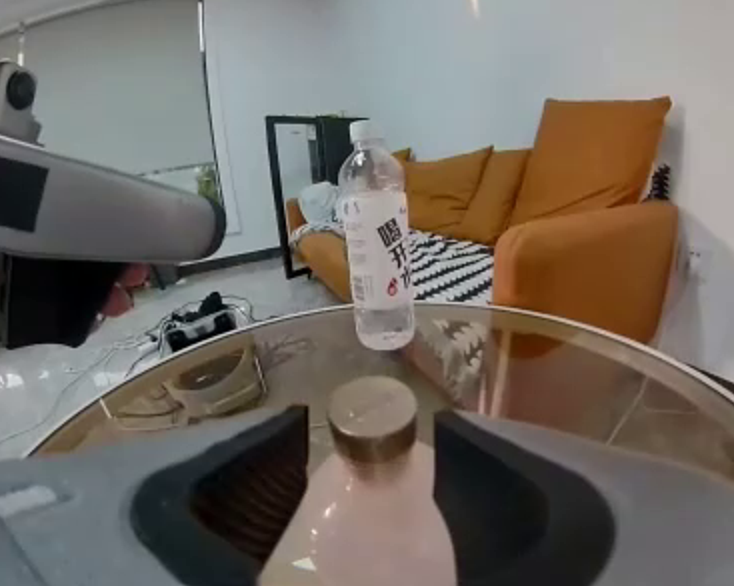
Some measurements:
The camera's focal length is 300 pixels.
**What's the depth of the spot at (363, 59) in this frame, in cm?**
173.5 cm

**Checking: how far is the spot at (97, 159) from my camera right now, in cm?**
195.0 cm

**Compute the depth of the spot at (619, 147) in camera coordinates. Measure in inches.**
21.7 in

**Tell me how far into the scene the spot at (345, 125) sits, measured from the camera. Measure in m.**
1.882 m

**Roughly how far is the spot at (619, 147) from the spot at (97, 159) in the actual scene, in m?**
3.441 m

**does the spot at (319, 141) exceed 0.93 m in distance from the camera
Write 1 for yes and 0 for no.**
1

